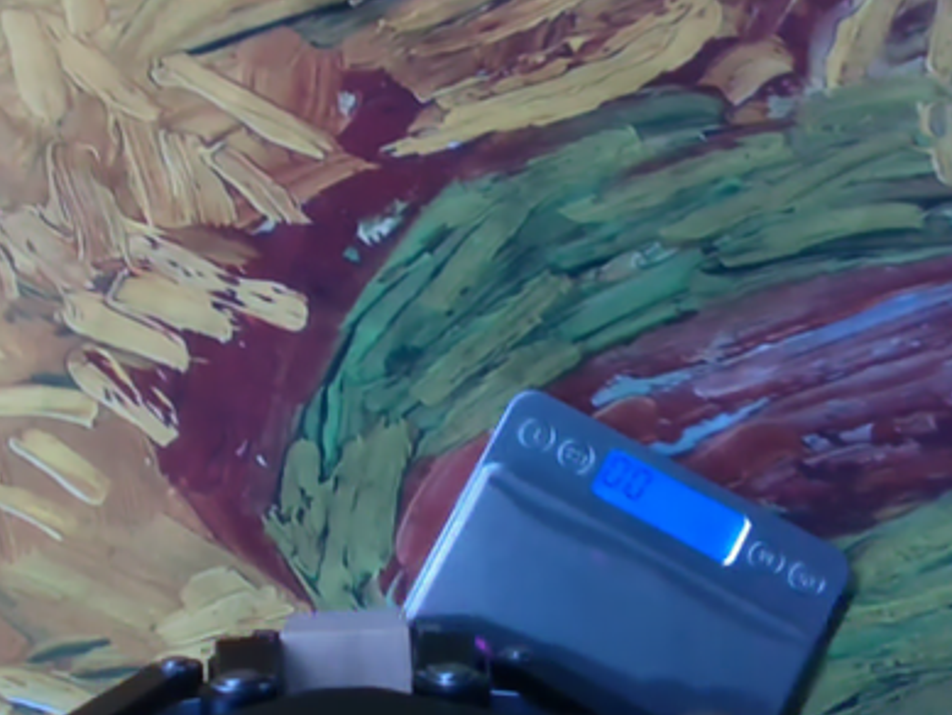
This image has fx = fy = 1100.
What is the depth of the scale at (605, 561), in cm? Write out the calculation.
Real span ≈ 10.5 cm
Opposite edges: (462, 499), (805, 671)
Apparent span = sqrt((805 - 462)^2 + (671 - 499)^2) = 384 px
Depth = focal length * real span / apparent span = 1100 * 10.5 / 384 = 30.1 cm
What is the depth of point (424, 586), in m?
0.310
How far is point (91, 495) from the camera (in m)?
0.327
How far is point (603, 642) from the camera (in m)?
0.308
